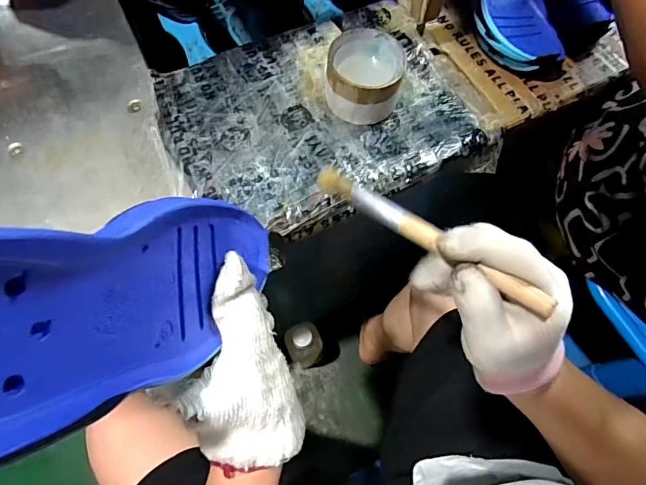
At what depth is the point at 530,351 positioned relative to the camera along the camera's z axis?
241 mm

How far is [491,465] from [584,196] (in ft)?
1.041

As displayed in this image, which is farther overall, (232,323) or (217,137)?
(217,137)

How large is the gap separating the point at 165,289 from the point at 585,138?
19.80 inches

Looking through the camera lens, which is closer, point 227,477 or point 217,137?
point 227,477

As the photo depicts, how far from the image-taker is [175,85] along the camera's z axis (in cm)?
47.1

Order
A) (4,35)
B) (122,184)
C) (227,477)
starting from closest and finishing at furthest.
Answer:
(227,477), (122,184), (4,35)

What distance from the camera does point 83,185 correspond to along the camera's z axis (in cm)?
42.7

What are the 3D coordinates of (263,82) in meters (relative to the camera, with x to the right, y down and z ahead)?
(-0.065, -0.177, 0.468)

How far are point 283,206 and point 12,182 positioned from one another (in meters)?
0.267

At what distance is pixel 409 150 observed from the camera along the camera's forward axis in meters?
0.436

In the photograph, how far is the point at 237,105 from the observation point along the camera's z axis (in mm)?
459

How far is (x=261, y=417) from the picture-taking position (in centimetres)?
24.3

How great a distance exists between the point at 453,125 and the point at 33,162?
43.2cm

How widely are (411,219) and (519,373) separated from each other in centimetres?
11.0

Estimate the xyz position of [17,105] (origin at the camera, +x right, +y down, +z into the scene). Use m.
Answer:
(-0.325, -0.147, 0.464)

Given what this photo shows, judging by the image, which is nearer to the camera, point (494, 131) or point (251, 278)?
point (251, 278)

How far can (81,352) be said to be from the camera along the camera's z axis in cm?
16.8

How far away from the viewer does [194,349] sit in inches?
8.92

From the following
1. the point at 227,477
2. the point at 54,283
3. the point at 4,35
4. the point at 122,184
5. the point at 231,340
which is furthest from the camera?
the point at 4,35

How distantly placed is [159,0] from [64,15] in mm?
112

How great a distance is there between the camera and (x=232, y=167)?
432mm

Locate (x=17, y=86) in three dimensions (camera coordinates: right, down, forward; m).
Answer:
(-0.331, -0.171, 0.472)
